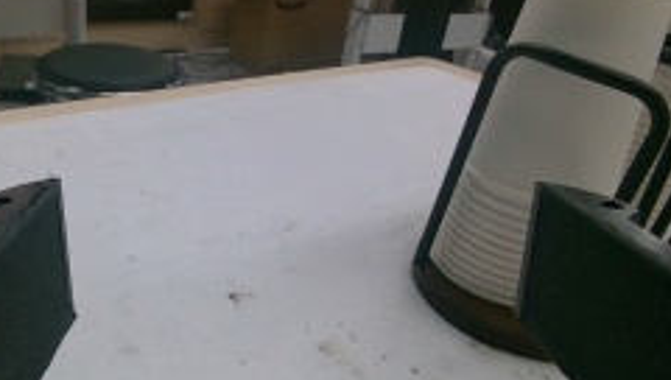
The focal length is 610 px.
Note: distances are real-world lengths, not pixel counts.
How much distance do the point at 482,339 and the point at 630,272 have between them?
0.714 feet

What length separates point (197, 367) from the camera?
23.9 cm

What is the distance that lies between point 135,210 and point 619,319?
294mm

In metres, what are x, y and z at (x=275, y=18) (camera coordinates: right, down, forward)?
(-0.275, -0.764, 2.718)

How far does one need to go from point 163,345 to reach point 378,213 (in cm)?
18.5

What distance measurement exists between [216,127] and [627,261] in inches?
16.27

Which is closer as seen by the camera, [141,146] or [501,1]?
[141,146]

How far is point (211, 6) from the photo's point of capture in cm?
295.9

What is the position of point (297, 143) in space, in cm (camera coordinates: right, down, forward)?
(-3.1, -3.5, 47.3)

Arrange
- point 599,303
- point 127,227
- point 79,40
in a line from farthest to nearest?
point 79,40, point 127,227, point 599,303

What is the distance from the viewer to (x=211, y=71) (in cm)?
276.9

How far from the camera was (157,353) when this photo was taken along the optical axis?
24.2cm

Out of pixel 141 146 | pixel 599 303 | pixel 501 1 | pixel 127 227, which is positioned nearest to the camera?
pixel 599 303

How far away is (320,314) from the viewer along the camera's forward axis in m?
0.29

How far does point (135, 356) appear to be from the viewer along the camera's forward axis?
238 mm

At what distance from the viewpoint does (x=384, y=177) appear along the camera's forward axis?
1.471 ft

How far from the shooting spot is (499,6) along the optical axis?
315.0 centimetres

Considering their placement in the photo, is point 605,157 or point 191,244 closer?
point 605,157

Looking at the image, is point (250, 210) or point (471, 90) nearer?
point (250, 210)

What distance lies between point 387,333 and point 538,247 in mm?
184

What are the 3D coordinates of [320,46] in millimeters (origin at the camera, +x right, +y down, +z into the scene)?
(-83, -672, 2888)

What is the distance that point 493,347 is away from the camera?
0.960 ft

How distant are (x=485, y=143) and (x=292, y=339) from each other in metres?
0.12
